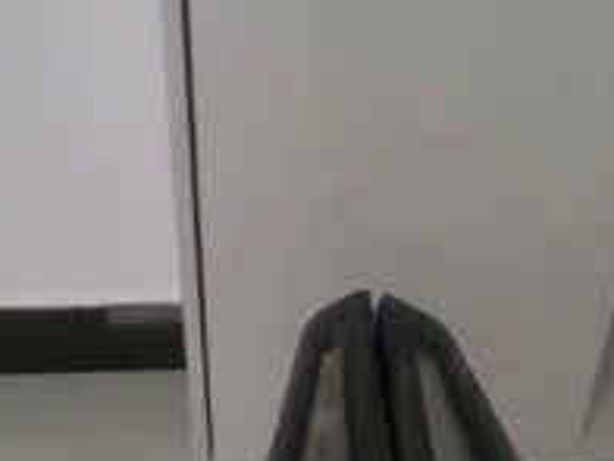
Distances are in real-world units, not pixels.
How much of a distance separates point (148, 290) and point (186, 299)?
1.327ft

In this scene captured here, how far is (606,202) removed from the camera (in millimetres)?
642

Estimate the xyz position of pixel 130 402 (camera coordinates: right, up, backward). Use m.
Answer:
(-0.179, -0.175, -1.021)

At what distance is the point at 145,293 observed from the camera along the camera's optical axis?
103.1 centimetres

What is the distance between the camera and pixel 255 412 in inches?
27.33

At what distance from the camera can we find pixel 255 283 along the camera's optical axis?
0.637 metres

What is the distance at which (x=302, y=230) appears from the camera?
62.1 centimetres

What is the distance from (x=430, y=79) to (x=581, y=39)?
0.084 metres

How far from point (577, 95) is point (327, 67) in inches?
5.75

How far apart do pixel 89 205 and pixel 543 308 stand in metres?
0.471

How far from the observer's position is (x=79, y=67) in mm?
901

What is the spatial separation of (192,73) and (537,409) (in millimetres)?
359

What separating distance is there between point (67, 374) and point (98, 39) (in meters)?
0.354

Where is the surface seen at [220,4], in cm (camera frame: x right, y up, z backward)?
(-4.4, 11.2, -53.6)

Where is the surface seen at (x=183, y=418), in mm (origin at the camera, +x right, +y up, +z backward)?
(-124, -188, -1007)

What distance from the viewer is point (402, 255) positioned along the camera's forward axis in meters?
0.643

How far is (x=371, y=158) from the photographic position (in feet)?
1.970

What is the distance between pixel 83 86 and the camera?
0.910m

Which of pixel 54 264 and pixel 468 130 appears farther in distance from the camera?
pixel 54 264

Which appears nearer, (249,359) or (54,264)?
(249,359)
